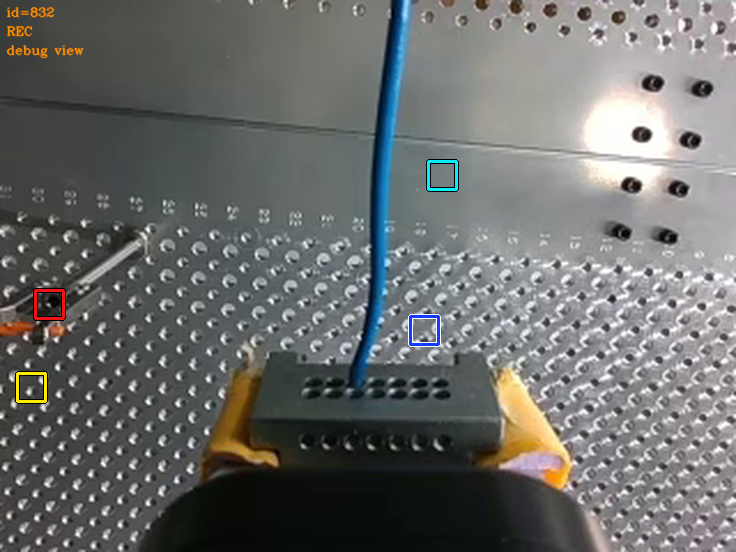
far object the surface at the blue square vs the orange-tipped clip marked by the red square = The surface at the blue square
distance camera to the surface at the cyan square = 0.433 meters
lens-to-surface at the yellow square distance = 0.469 meters
